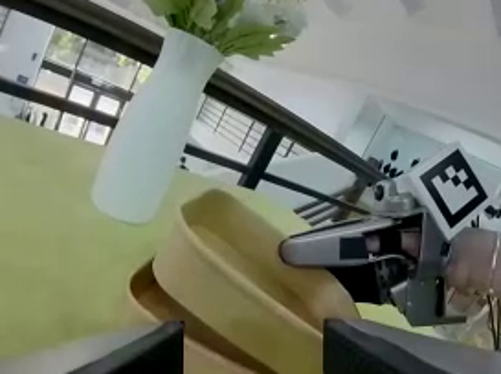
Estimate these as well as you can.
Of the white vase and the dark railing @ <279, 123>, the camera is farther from the dark railing.
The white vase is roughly 0.079 m across.
